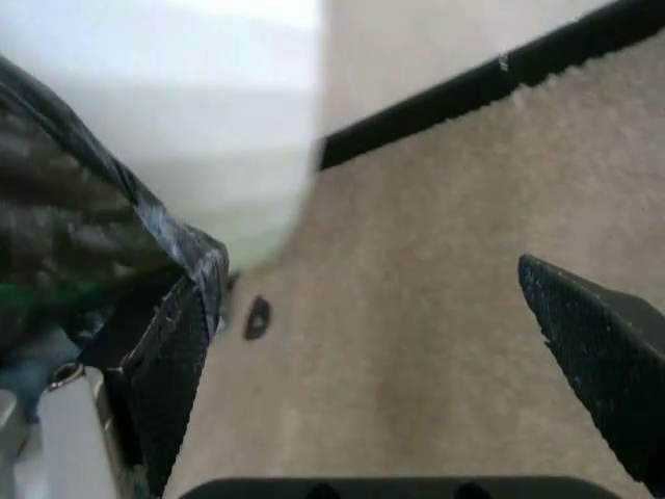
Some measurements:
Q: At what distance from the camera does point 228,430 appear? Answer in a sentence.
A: The z-distance from the camera to point 228,430 is 22.0 inches.
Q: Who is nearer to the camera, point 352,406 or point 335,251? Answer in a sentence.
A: The nearer to the camera, of point 352,406 and point 335,251, is point 352,406.
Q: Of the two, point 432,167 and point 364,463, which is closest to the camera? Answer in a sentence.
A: Of the two, point 432,167 and point 364,463, the one nearest the camera is point 364,463.
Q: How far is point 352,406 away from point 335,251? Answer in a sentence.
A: Point 335,251 lies at a distance from point 352,406 of about 7.7 inches.
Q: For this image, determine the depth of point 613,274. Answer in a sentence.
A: In camera coordinates, point 613,274 has a depth of 13.1 inches.
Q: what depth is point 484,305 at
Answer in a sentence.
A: Point 484,305 appears at a camera distance of 15.6 inches.
